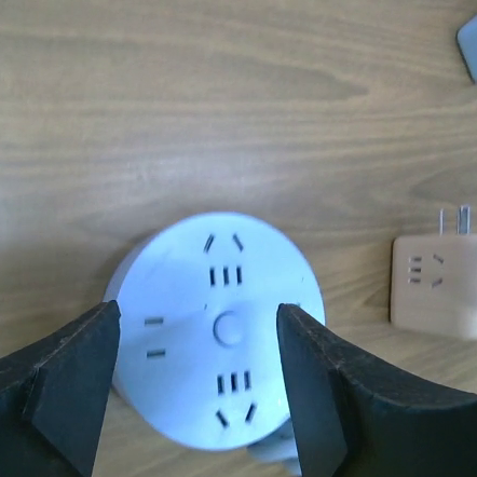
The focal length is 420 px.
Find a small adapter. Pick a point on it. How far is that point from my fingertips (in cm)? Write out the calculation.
Where the fingertips would meet: pixel (197, 311), depth ≈ 14.9 cm
Small adapter: pixel (460, 283), depth ≈ 22.6 cm
Ahead = object depth - fingertip depth = 22.6 - 14.9 = 7.7 cm
Right of the fingertips ≈ 13.8 cm
Down from the fingertips ≈ -0.6 cm
Distance = sqrt(ahead^2 + right^2 + down^2) = sqrt(7.7^2 + 13.8^2 + (-0.6)^2) = 15.8 cm
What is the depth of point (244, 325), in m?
0.18
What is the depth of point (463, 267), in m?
0.23
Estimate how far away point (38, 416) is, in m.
0.08
